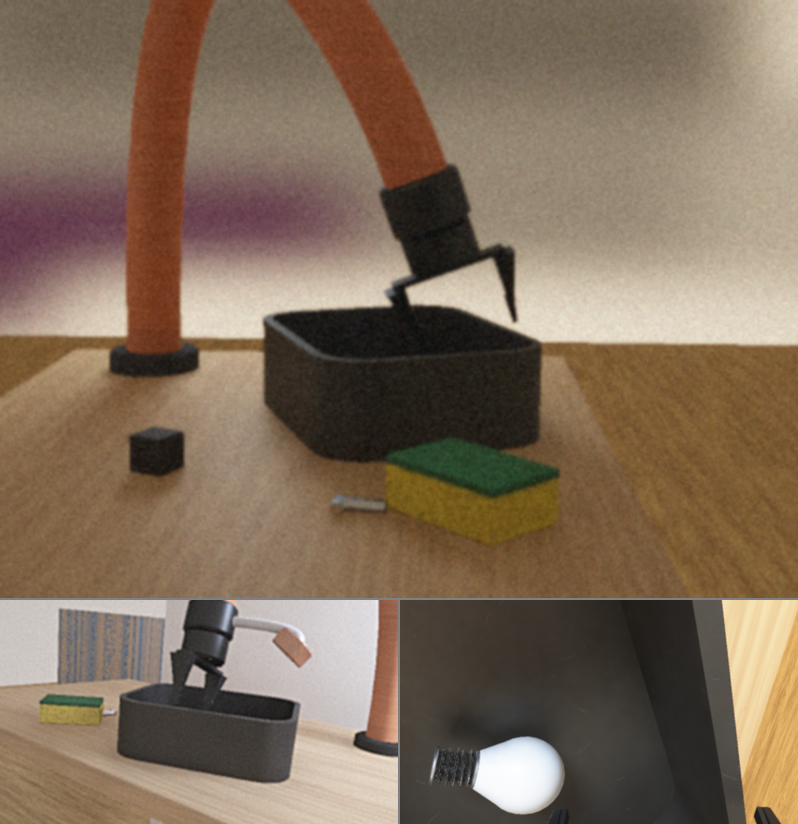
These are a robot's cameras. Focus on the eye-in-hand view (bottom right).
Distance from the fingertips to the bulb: 7 cm.
